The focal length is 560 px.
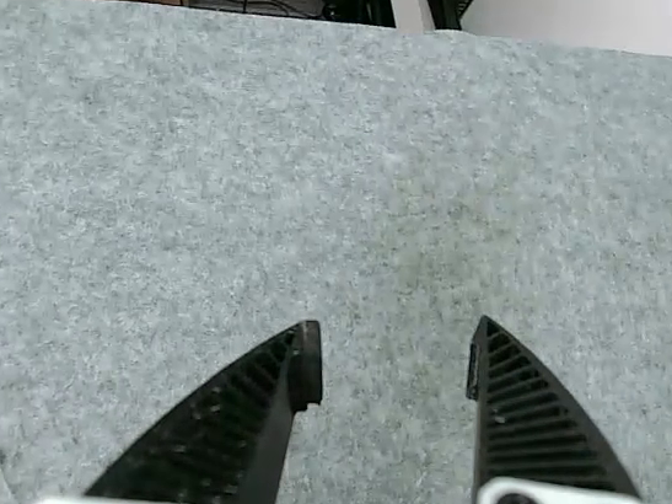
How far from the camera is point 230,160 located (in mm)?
358

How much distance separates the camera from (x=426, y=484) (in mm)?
309

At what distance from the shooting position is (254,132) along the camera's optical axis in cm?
36.8

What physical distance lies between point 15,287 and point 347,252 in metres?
0.189

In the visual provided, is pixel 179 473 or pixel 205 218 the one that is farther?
pixel 205 218

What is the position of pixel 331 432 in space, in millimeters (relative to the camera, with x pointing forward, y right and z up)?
(309, -3, -99)

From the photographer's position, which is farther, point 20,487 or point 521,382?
point 20,487

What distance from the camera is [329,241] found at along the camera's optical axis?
1.146ft

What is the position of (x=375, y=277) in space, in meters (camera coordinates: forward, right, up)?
(0.346, 0.024, -0.016)

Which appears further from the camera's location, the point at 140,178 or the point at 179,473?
the point at 140,178

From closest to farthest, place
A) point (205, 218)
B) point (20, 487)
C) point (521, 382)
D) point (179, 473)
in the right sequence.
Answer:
point (179, 473) < point (521, 382) < point (20, 487) < point (205, 218)

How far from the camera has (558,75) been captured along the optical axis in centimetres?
42.7

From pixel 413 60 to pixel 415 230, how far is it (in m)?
0.135

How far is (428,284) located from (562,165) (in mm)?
143

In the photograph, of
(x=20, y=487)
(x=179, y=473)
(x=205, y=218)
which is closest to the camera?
(x=179, y=473)

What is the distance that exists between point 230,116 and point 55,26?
0.131 metres

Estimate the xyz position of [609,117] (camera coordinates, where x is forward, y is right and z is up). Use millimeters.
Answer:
(423, 208, 102)

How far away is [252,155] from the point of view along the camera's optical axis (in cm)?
36.2

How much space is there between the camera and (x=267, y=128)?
371 millimetres

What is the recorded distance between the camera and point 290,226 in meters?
0.349

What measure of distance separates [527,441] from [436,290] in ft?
0.850

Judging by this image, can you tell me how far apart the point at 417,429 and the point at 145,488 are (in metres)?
0.255

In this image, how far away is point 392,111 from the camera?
39.1 centimetres
